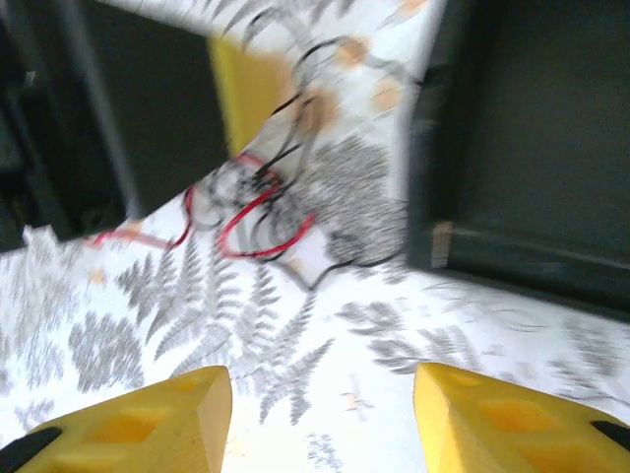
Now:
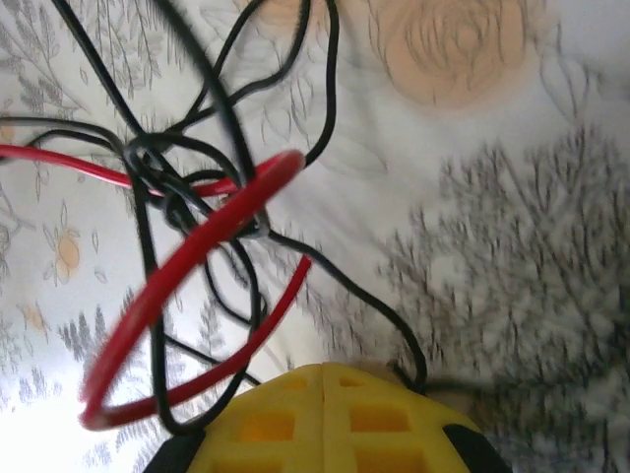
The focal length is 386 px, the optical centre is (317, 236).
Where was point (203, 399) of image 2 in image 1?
[209, 282]
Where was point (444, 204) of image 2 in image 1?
[314, 164]
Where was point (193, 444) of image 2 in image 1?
on the gripper
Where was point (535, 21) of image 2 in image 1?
[335, 106]
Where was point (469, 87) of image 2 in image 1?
[319, 126]
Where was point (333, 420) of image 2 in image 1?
on the gripper
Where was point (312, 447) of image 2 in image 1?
on the gripper
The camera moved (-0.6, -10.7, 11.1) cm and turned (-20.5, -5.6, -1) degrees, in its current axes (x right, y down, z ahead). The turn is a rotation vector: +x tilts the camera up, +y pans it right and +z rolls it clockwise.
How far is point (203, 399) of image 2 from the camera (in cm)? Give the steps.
Match in image 1: (209, 282)
Lens distortion: small
With the camera's turn undone = (209, 282) rotated by (20.5, 5.6, 1) degrees = (248, 141)
Shift in y = 141 - 399 = -258 px
Pixels from centre = 141 - 236 = -95 px
Depth = (focal length * move down - pixels from centre * move ahead) / shift = (386 * (-10.7) - (-95) * 11.1) / (-258) = (-4130.2 - (-1054.5)) / (-258) = -3075.7 / (-258) = 11.9 cm
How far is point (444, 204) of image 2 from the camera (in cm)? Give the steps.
Match in image 1: (314, 164)
Lens distortion: small
With the camera's turn undone = (314, 164) rotated by (20.5, 5.6, 1) degrees = (357, 3)
Shift in y = 3 - 204 = -201 px
Pixels from centre = 3 - 236 = -233 px
Depth = (focal length * move down - pixels from centre * move ahead) / shift = (386 * (-10.7) - (-233) * 11.1) / (-201) = (-4130.2 - (-2586.3)) / (-201) = -1543.9 / (-201) = 7.7 cm
